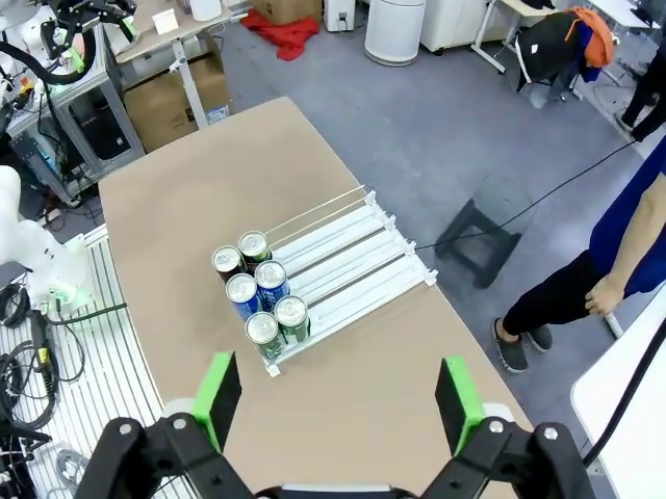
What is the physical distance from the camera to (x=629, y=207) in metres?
0.716

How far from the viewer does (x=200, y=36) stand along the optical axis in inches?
83.05

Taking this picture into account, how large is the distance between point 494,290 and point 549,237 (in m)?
0.516

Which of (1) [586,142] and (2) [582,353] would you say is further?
(1) [586,142]

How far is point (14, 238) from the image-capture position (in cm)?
61.4

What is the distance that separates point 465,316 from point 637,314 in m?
1.151

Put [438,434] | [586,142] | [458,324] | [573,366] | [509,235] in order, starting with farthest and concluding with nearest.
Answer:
[586,142]
[573,366]
[509,235]
[458,324]
[438,434]

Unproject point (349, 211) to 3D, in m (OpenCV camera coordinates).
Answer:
(0.036, -0.104, 0.838)

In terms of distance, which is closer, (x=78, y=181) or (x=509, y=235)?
(x=509, y=235)

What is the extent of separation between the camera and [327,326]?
0.710 metres

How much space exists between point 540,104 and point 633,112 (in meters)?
0.924

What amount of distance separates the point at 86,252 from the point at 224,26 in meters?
2.589

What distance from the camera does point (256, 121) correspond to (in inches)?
38.22

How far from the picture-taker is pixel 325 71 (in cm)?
236.8

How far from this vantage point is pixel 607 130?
2.317 m

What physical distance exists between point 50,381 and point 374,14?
8.333ft

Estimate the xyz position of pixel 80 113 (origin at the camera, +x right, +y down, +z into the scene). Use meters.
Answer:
(-1.583, -0.904, 1.851)

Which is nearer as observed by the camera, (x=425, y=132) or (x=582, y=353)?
(x=582, y=353)

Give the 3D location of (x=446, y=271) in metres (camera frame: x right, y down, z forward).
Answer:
(0.551, 0.067, 1.760)

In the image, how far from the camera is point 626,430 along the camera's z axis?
0.605 meters

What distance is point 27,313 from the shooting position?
80.3 cm

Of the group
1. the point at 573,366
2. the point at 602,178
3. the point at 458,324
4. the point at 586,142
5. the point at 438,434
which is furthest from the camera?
the point at 586,142

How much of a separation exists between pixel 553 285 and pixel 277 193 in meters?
0.942
